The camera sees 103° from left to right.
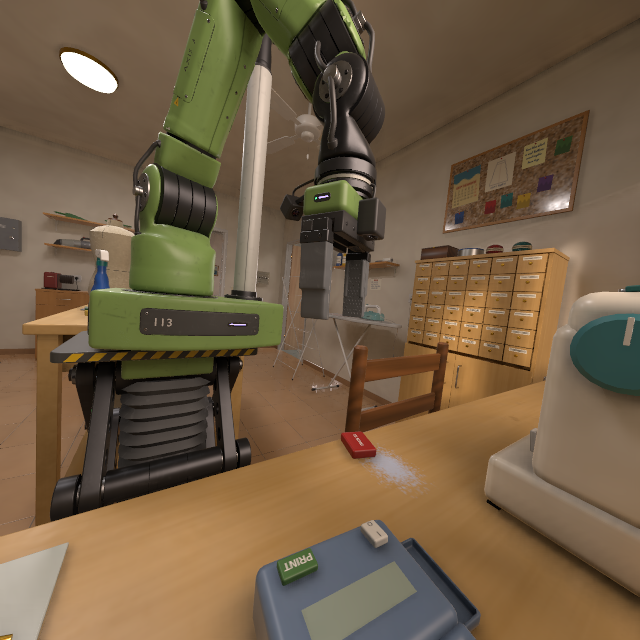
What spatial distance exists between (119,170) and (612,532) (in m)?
4.918

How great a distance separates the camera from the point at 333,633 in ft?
0.529

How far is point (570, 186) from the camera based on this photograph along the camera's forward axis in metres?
1.477

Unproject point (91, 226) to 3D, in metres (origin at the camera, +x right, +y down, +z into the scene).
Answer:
(-3.029, -1.240, 3.330)

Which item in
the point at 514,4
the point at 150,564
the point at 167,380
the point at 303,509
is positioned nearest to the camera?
the point at 150,564

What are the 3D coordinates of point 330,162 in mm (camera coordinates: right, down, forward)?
(11, -160, 255)

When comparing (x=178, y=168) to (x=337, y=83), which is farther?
(x=178, y=168)

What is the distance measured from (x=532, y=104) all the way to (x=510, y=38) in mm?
420

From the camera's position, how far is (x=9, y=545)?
0.776 ft

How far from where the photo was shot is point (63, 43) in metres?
1.748

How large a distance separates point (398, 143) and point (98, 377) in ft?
9.759

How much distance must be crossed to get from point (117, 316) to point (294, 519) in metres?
0.344

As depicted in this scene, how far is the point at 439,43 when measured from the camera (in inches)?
59.48

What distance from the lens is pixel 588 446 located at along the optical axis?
26.8 cm

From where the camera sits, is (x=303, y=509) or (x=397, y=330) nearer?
(x=303, y=509)

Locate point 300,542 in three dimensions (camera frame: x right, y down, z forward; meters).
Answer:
(-0.021, 0.236, 0.267)

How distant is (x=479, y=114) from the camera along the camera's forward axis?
1930mm

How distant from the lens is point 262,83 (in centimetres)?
55.1

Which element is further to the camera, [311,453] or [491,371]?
[491,371]

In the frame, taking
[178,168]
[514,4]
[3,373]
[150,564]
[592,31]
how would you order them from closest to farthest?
1. [150,564]
2. [178,168]
3. [514,4]
4. [592,31]
5. [3,373]

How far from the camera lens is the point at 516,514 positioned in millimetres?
317

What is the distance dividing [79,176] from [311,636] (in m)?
4.787

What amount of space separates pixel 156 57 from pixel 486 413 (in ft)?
9.457
